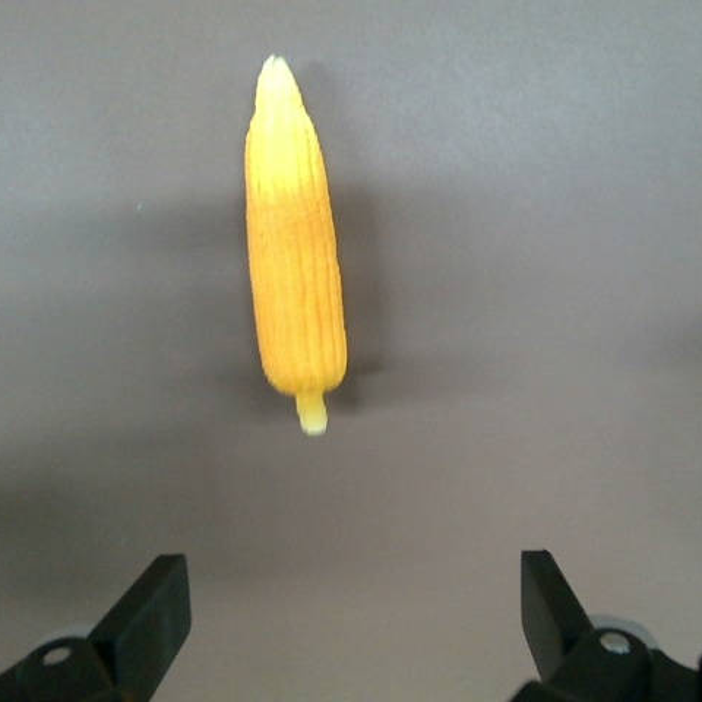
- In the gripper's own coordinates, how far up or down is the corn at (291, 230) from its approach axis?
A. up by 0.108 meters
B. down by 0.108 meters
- A.
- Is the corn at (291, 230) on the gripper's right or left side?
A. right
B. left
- B.
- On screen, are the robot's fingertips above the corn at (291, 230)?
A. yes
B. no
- B.
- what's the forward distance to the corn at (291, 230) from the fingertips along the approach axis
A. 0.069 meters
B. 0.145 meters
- B.
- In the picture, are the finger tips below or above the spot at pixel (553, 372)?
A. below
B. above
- A.
